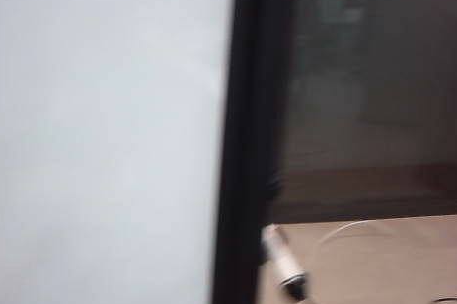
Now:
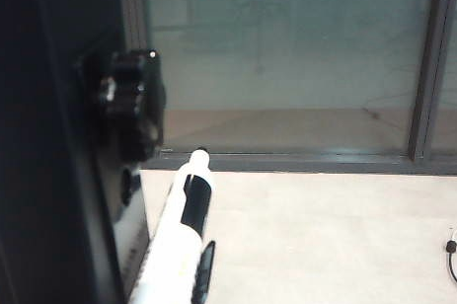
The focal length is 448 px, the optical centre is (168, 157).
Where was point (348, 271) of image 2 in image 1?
out of view
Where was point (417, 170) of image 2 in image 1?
[273, 218]
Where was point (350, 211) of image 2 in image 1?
hidden
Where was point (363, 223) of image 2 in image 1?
hidden
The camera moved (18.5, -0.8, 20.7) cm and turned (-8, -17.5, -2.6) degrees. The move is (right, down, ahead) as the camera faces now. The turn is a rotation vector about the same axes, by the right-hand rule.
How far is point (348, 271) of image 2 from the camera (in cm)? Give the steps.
Same point in image 1: out of view, so can't triangulate
Estimated depth ≈ 141.5 cm
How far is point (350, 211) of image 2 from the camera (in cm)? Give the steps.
Same point in image 1: hidden, so can't triangulate
Estimated depth ≈ 170.5 cm
